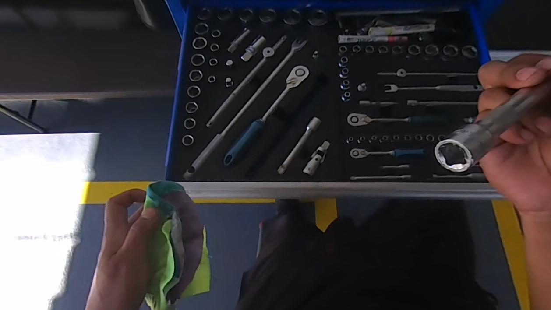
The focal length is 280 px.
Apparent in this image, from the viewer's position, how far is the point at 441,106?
498 millimetres

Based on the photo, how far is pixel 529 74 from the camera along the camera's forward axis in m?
0.209

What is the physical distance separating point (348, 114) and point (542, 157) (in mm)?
301

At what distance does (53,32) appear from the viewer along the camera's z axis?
1.358 metres

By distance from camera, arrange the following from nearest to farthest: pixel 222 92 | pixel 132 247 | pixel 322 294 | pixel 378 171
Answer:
pixel 132 247, pixel 322 294, pixel 378 171, pixel 222 92

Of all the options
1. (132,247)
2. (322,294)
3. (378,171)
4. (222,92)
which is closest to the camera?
(132,247)

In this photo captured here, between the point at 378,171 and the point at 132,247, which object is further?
the point at 378,171

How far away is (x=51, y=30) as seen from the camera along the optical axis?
1349 mm

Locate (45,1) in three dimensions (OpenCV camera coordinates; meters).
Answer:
(-1.072, -0.718, 1.290)

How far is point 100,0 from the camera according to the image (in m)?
1.375

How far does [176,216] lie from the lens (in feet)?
1.049

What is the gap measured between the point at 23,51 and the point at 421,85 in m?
1.651

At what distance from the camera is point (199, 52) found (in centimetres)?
52.7

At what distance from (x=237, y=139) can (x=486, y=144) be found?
38.8 cm

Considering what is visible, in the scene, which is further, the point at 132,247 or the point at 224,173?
the point at 224,173

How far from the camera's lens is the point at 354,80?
0.521 m

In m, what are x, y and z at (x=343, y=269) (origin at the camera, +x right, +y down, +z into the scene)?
(0.098, 0.166, 0.398)

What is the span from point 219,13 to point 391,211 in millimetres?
491

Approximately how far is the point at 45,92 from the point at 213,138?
4.328 feet

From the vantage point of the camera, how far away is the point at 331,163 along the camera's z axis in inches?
18.68

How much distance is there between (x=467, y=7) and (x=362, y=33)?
220mm

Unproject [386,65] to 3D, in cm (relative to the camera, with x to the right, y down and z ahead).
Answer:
(21.7, -17.6, 54.1)

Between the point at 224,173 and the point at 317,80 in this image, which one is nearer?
the point at 224,173
